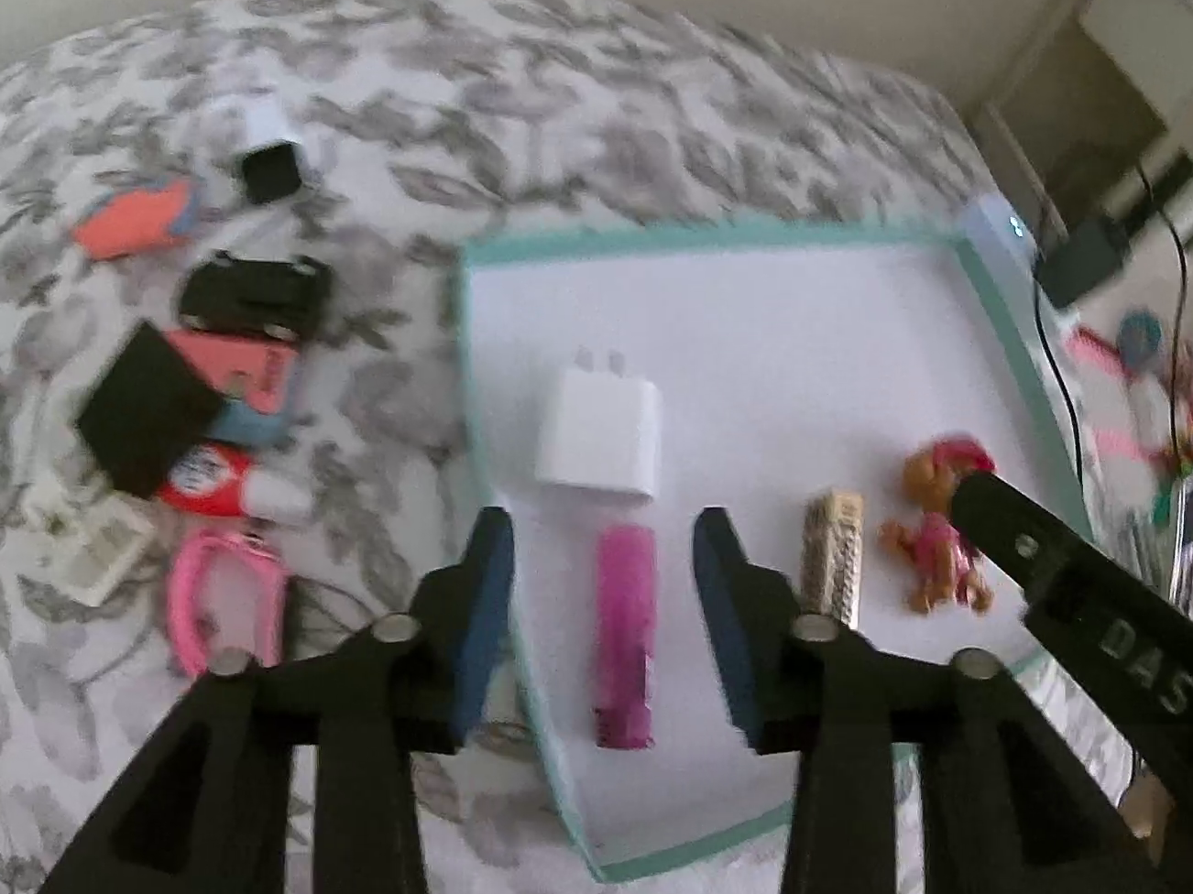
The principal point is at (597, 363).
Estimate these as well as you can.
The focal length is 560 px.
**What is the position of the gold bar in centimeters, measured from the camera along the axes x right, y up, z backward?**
(8.5, -6.6, -18.6)

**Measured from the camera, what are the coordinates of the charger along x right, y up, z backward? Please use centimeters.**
(0.0, -1.8, -18.5)

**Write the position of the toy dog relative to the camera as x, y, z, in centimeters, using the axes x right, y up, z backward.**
(13.9, -6.5, -19.6)

